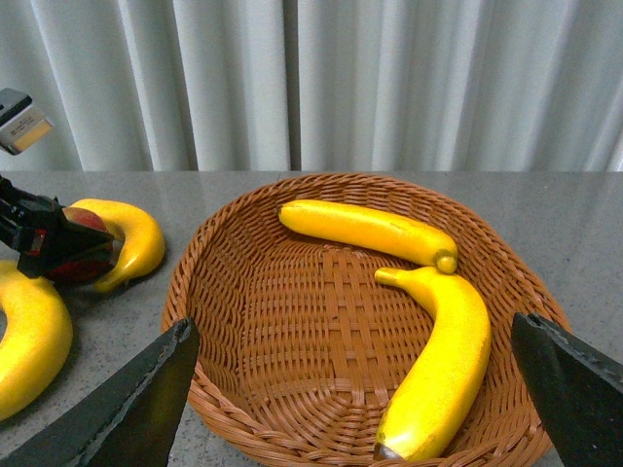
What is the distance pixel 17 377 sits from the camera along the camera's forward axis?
0.244m

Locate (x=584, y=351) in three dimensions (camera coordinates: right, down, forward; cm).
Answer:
(5.8, 2.4, 8.2)

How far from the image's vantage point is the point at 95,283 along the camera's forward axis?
1.142 ft

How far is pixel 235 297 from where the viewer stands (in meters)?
0.324

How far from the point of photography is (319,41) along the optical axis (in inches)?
21.84

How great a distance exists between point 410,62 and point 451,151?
15.6 cm

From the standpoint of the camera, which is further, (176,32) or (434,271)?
(176,32)

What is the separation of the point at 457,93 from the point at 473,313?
0.439m

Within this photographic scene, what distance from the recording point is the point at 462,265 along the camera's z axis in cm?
33.9

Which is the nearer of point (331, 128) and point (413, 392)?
point (413, 392)

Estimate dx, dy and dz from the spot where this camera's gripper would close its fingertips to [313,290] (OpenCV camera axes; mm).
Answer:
(-6, 24, 246)

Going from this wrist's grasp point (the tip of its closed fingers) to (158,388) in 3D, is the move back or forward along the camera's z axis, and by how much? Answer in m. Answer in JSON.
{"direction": "back", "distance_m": 0.022}

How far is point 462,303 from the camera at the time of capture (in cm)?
27.4

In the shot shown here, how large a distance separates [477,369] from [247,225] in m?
0.239

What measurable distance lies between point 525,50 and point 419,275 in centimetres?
45.6

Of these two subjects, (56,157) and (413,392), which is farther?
(56,157)

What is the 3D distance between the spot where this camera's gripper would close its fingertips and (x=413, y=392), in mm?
136

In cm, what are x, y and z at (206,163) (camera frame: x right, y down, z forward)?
(-17.5, -12.4, 64.5)

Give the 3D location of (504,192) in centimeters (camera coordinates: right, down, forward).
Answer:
(28.2, -6.8, 56.5)

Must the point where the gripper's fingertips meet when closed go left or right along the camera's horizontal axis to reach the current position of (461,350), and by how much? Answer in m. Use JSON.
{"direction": "right", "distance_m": 0.083}

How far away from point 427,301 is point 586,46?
1.740ft

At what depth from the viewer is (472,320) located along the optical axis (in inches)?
10.14

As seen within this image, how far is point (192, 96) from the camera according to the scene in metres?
0.588

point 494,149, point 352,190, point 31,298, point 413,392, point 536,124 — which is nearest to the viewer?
point 413,392

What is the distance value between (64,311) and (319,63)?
463 millimetres

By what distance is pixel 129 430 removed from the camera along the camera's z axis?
6.9cm

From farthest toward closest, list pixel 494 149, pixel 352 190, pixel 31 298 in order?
pixel 494 149
pixel 352 190
pixel 31 298
